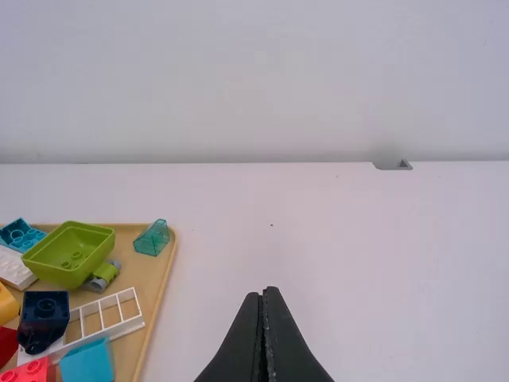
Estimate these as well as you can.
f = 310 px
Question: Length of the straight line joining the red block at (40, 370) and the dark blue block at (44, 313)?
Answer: 4.1 cm.

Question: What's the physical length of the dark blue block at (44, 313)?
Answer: 4.6 cm.

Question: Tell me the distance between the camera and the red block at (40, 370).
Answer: 23.6 cm.

